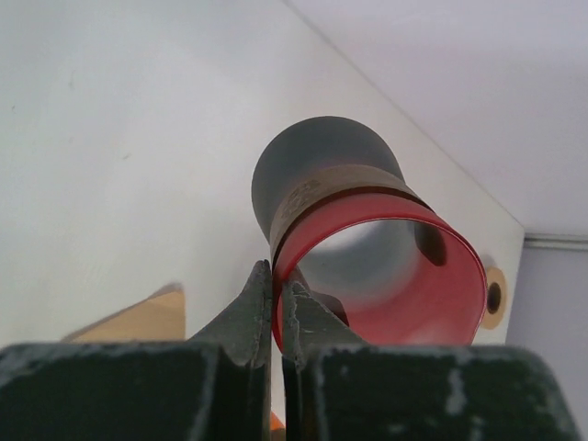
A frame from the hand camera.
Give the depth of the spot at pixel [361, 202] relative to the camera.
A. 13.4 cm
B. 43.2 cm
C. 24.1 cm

A.

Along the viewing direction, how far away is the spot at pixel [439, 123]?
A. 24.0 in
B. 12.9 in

A.

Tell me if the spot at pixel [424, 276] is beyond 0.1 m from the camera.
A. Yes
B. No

A.

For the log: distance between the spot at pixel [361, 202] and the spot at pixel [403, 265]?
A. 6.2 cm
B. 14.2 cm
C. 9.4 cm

A.

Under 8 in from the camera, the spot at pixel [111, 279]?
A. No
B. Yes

A.

